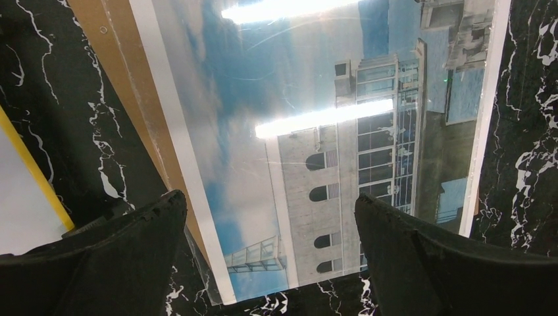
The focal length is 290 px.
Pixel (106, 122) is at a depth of 0.221 m.
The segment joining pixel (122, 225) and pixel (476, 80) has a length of 0.304 m.
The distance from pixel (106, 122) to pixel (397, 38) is 0.243 m.
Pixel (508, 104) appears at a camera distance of 0.282 m.
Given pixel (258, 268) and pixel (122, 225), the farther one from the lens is pixel (258, 268).
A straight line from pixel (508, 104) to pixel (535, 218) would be 0.178 m long.
